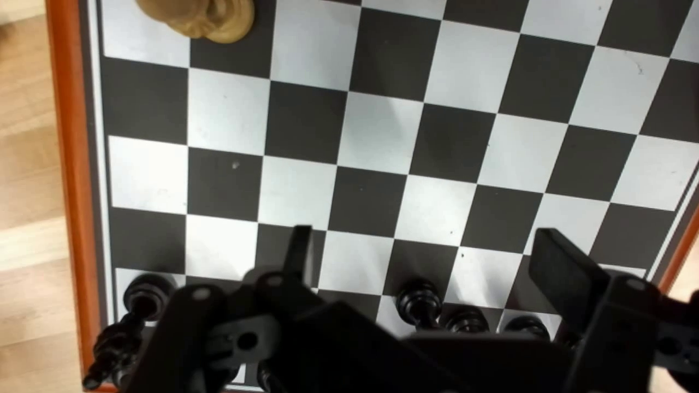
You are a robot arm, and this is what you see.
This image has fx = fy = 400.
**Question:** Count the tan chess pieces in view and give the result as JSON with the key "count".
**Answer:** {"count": 1}

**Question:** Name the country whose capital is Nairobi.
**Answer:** Kenya

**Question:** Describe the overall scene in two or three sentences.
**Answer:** A black and white chessboard with a reddish-brown wooden edge is seen from above on a light wooden surface. Several black pieces are near the bottom of the view, and a tan piece is partly visible at the top left. Dark gripper fingers reach in from the bottom edge.

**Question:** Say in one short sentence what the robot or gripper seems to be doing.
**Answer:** It seems to be moving or setting up chess pieces on a board.

**Question:** What is the distance between point (x=28, y=75) and the checkered board at (x=377, y=133), measured point to point in meters? Number only.
**Answer:** 0.189

**Question:** Does point (x=603, y=347) or the checkered board at (x=377, y=133) sit farther from the camera?
**Answer:** checkered board at (x=377, y=133)

